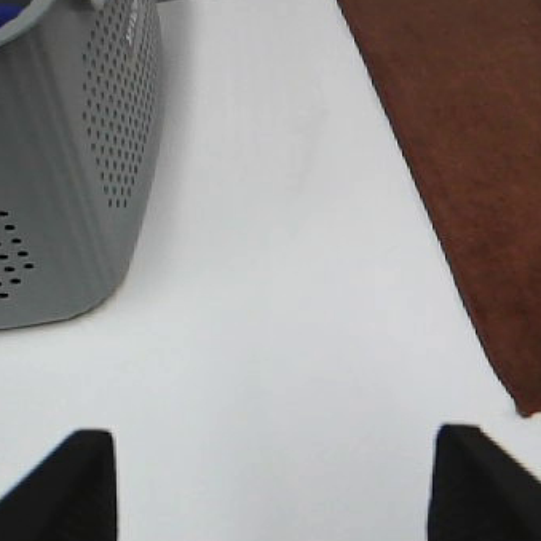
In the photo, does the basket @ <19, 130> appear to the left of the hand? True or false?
true
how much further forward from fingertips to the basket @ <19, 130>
26 centimetres
